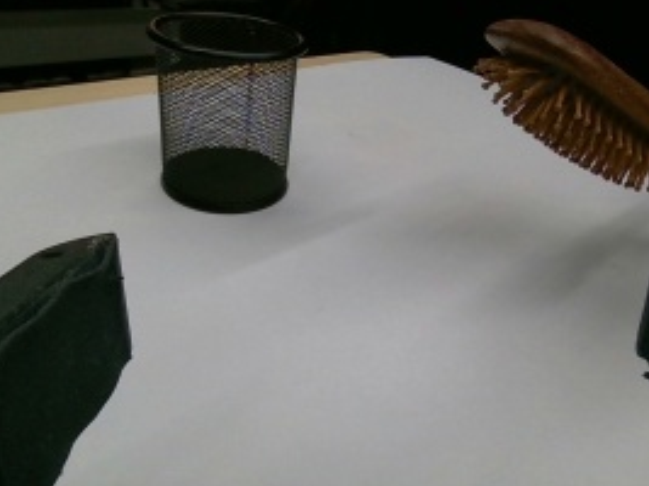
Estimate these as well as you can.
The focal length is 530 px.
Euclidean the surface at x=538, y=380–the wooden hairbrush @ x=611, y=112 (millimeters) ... 128
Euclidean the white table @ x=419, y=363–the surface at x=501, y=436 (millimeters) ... 49
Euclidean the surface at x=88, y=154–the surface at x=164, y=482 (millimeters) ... 259
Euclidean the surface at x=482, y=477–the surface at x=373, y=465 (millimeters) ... 43
